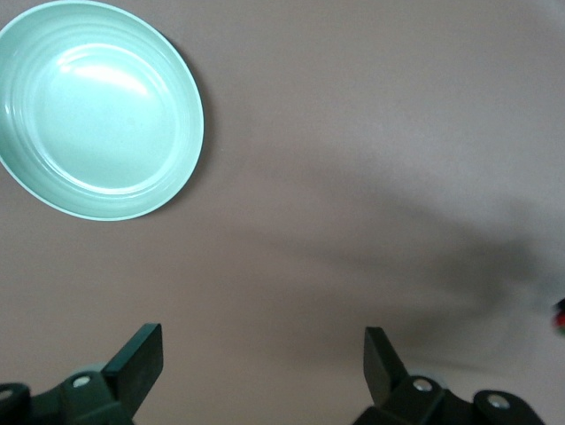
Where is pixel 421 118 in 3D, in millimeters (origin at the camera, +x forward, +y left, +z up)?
(384, -156, 106)

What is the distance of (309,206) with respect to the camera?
398 millimetres

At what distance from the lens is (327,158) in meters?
0.385

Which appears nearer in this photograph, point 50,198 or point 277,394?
point 50,198

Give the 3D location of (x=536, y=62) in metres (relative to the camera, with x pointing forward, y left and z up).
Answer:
(0.380, -0.284, 0.167)

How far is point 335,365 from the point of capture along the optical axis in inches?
18.46

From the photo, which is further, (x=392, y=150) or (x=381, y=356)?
(x=392, y=150)

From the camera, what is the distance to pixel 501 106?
390 millimetres

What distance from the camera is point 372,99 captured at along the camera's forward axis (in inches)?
14.65

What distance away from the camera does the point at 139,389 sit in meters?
0.128

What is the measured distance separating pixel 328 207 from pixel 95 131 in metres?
0.261

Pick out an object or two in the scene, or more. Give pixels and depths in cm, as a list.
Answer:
- round pale mint-green plate [132,191]: 36.2 cm

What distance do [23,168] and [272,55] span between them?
27.0 cm

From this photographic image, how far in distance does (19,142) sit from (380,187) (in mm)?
379

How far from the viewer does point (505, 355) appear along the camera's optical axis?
49.9cm

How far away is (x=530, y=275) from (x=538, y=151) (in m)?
0.171

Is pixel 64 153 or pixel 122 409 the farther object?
pixel 64 153

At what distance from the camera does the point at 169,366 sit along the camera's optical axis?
1.441 feet
